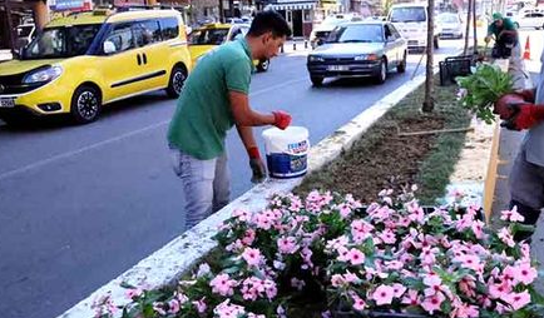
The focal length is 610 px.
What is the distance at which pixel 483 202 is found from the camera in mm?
4432

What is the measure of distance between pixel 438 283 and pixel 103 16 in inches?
473

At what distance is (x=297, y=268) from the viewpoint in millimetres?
2908

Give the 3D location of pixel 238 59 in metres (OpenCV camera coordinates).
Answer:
(-0.20, -0.60, 3.72)

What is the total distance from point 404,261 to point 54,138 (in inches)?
357

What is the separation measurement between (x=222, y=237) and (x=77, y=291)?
1744 mm

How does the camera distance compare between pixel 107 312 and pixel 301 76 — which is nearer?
pixel 107 312

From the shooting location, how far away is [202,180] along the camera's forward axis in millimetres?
4063

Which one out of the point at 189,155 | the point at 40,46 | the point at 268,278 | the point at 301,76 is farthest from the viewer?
the point at 301,76

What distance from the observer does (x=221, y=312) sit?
2.22 m

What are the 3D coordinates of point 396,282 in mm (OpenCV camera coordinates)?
(420, 416, 2034)

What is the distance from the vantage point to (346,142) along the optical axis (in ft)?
21.0

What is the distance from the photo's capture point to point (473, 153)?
5.95 m

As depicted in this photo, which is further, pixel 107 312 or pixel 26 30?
pixel 26 30

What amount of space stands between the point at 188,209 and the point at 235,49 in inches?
44.7

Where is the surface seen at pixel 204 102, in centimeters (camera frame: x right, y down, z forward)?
(-42, -36, 391)

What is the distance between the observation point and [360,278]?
2.13 meters

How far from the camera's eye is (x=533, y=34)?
1564 inches

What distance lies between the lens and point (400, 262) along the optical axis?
7.22 ft

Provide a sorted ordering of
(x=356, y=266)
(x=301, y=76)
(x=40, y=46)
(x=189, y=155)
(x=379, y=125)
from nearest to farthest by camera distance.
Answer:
1. (x=356, y=266)
2. (x=189, y=155)
3. (x=379, y=125)
4. (x=40, y=46)
5. (x=301, y=76)

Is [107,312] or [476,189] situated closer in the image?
[107,312]

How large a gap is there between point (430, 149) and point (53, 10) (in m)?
16.7

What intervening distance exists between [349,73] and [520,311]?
13147mm
